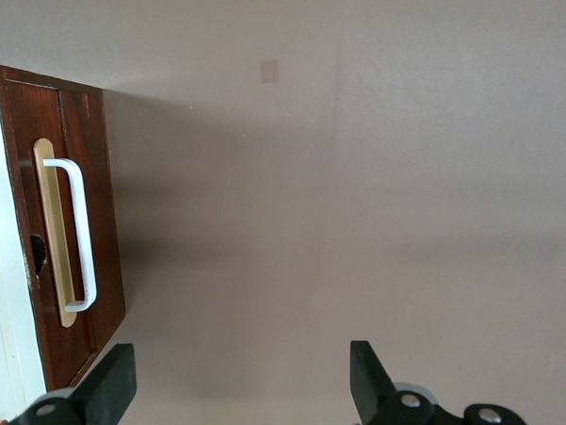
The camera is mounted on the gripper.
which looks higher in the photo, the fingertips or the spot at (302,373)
the fingertips
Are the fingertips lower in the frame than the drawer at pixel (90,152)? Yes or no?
yes
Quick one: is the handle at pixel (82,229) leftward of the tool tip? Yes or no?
yes
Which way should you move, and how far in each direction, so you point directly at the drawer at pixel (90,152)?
8.5 inches to the left; 3.1 inches up
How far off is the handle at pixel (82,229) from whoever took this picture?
approx. 16.0 inches
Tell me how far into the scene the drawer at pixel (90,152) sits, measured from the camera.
approx. 18.6 inches
